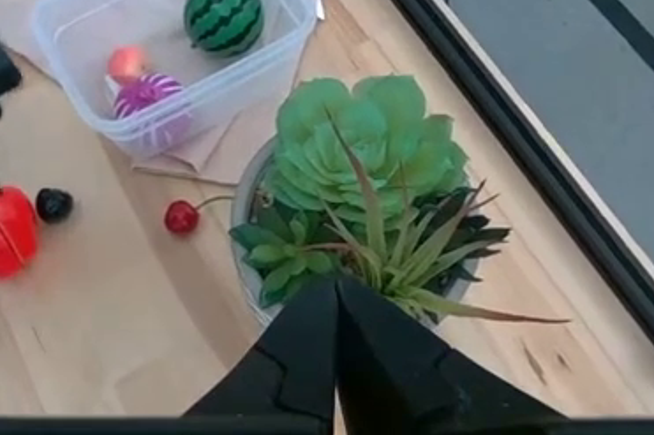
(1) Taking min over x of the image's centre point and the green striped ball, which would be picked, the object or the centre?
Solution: the object
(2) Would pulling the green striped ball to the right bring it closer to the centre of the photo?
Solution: yes
